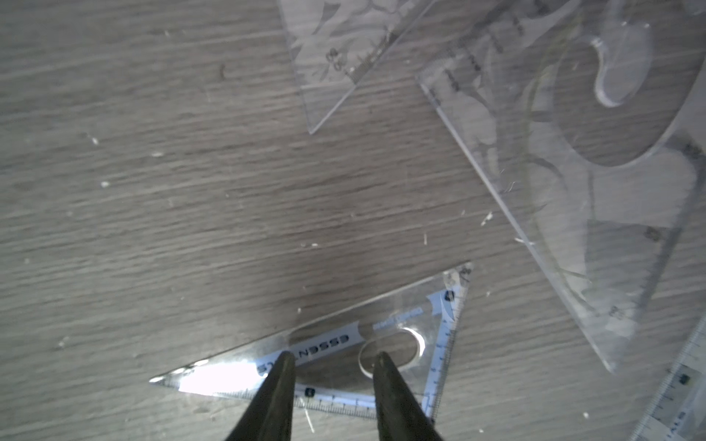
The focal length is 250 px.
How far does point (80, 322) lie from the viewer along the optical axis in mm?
95

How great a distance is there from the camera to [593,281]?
10.0 cm

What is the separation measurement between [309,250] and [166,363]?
7.1 centimetres

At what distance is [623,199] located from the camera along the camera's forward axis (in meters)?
0.097

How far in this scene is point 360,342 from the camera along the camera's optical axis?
10.0 cm

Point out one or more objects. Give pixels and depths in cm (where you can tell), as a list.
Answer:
- graduated strip (680, 386)
- small set square (332, 339): 9.9 cm

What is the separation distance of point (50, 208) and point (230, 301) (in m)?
0.072

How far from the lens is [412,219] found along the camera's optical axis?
95 millimetres

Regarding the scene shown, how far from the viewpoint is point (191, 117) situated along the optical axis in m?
0.088

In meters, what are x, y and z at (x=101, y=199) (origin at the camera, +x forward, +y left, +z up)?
(0.090, 0.087, 0.008)

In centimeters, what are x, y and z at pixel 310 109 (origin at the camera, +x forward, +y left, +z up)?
(8.9, 1.1, 3.8)

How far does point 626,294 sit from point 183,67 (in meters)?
0.190

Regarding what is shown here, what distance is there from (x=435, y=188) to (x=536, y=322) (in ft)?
0.223

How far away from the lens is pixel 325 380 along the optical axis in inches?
3.97

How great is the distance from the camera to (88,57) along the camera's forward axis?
0.085m
